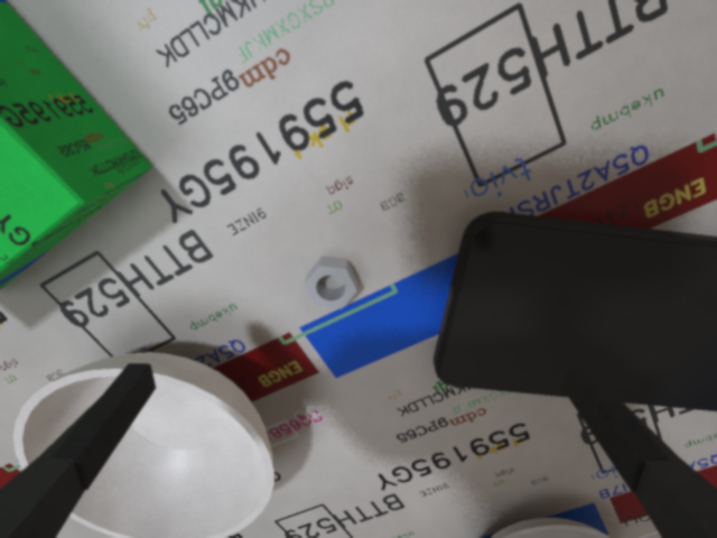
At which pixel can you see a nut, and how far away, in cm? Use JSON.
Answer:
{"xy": [327, 294], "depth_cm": 15.5}

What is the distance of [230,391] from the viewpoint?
14.8cm

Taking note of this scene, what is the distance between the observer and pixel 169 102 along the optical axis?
13.0 centimetres

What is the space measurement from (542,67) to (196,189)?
11.4 cm

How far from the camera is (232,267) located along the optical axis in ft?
0.508

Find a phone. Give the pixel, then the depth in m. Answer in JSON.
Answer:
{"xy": [582, 309], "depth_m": 0.152}

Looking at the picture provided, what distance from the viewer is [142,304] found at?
0.532 feet

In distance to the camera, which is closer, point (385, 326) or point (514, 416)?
point (385, 326)

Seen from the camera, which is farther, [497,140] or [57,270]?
[57,270]

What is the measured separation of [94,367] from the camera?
0.137m

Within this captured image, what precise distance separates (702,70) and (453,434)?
159mm

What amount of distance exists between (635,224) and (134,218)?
0.172m

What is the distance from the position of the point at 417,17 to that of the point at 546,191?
2.66 inches

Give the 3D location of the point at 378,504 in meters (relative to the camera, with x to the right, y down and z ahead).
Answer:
(0.010, 0.118, 0.213)

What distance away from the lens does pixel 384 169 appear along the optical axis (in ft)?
0.455

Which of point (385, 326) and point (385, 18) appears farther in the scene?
point (385, 326)

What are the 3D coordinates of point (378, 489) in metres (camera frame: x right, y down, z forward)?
(0.010, 0.107, 0.208)

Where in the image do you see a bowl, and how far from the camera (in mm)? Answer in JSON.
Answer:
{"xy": [164, 451], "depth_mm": 190}

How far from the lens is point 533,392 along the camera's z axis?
16.9 cm

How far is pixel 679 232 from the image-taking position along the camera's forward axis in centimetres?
14.5
